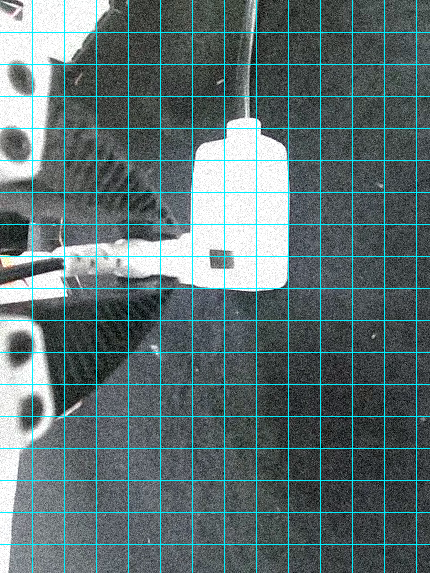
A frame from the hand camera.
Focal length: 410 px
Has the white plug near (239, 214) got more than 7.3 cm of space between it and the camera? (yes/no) yes
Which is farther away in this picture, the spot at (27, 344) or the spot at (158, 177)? It would be the spot at (158, 177).
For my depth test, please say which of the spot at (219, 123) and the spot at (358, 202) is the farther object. The farther one is the spot at (219, 123).
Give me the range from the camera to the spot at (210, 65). About 15.8 cm from the camera.
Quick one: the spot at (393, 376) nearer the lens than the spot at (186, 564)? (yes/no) yes
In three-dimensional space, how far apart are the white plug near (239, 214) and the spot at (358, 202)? approx 3.7 cm
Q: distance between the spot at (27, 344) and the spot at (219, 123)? They're about 11.2 cm apart.
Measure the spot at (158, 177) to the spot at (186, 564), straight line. The distance is about 16.5 cm.
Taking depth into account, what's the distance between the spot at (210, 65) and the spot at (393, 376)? roughly 12.9 cm
